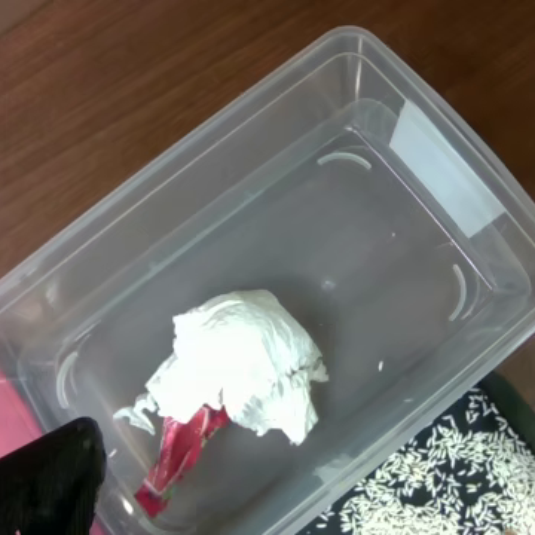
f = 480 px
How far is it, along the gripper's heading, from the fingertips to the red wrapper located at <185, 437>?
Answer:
roughly 16 centimetres
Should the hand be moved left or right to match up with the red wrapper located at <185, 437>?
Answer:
left
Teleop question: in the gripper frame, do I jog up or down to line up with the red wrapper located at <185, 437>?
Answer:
down
